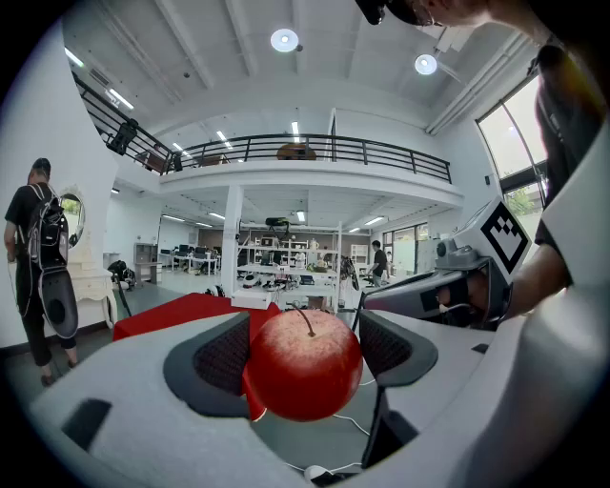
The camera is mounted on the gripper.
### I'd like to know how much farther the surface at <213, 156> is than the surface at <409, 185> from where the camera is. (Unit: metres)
0.47

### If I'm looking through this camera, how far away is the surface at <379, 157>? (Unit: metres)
2.85

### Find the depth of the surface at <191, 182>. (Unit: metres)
2.70

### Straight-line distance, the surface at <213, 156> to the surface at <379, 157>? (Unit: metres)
4.17

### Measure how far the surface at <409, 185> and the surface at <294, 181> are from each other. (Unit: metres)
2.45

